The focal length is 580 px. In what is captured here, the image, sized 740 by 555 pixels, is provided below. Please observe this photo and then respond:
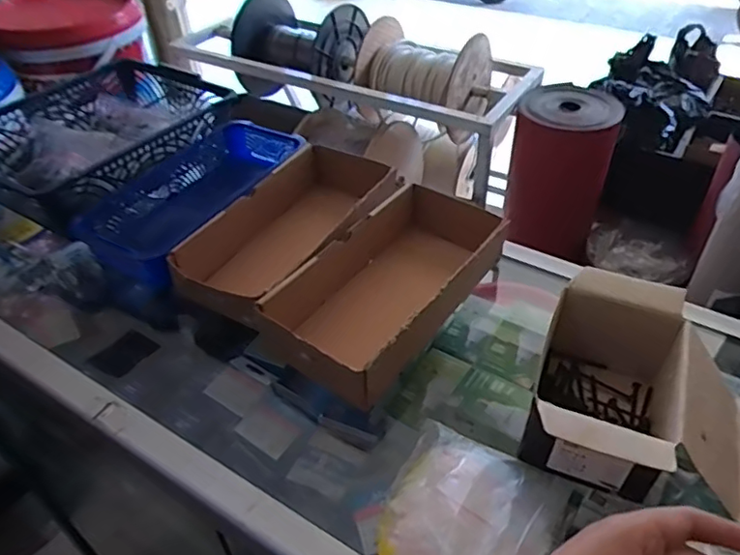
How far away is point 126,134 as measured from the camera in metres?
0.801

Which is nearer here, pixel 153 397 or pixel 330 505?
pixel 330 505

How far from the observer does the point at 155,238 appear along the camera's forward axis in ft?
2.171

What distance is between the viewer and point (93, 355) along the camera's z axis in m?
0.706

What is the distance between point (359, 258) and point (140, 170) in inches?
12.01

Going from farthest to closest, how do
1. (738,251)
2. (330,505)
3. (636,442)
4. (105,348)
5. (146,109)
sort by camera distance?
1. (738,251)
2. (146,109)
3. (105,348)
4. (330,505)
5. (636,442)

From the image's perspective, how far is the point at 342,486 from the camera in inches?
22.08

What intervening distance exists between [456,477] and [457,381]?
7.74 inches

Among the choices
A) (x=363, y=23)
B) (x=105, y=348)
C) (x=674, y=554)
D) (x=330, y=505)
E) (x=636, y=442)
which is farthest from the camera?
(x=363, y=23)

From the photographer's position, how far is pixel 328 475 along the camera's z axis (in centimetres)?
57.9

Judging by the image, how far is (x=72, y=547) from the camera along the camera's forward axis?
4.954 ft

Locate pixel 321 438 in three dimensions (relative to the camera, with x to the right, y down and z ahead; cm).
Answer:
(-5.0, 16.7, 60.1)

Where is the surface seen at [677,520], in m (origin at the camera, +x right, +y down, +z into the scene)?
(0.151, 0.120, 0.280)

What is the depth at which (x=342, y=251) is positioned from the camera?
569mm

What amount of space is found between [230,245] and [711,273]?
1.052 meters

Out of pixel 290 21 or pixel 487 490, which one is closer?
pixel 487 490

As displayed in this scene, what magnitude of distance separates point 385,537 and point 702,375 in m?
0.251

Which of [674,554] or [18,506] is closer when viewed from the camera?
[674,554]

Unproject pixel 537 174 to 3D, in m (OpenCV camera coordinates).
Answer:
(0.425, -0.261, 1.454)

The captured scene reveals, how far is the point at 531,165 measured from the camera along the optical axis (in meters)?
1.451

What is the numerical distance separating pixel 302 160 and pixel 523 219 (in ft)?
3.143

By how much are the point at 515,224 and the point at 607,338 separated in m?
1.082

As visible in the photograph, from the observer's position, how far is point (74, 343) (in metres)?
0.713
